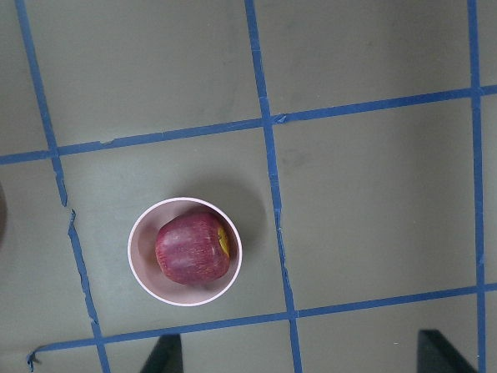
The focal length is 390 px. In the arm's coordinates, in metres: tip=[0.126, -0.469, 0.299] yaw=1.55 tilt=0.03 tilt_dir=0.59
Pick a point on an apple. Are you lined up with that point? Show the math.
Apple: at (192, 242)
Going straight down, the gripper lands at: (276, 217)
Error right in the image: about -0.088 m
Error up in the image: about -0.012 m
Image right, in the arm's axes = (cos(yaw), sin(yaw)) = (cos(1.55), sin(1.55)) = (0.021, 1.000)
Image up, in the arm's axes = (-sin(yaw), cos(yaw)) = (-1.000, 0.021)
Move = error right * image right + error up * image up = -0.088 * (0.021, 1.000) + (-0.012) * (-1.000, 0.021) = (0.010, -0.088) m
Goal = tip + move = (0.126, -0.469) + (0.010, -0.088) = (0.136, -0.557) m
Length of the move = sqrt(0.010^2 + (-0.088)^2) = 0.089 m
Lined up (within 0.02 m)? 0.089 >= 0.02, so no
